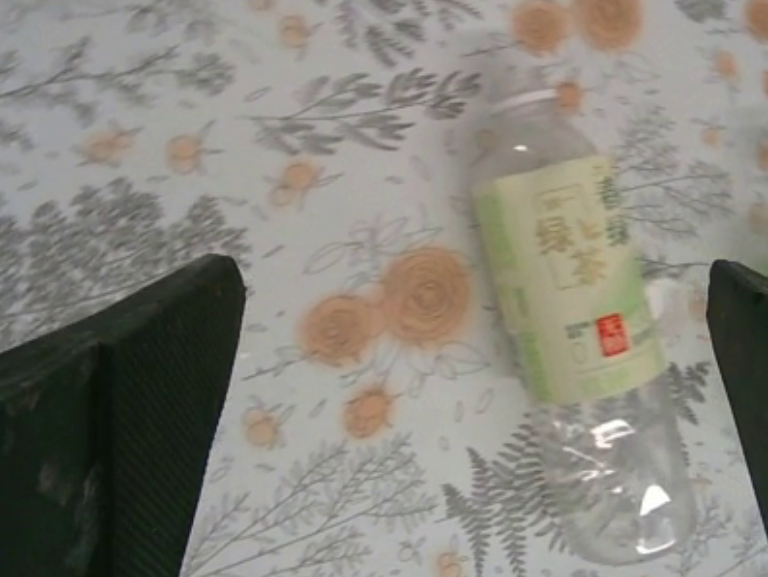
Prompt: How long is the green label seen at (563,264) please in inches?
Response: 3.8 in

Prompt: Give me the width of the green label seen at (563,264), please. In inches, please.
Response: 2.4 in

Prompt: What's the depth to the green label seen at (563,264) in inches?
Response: 12.3 in

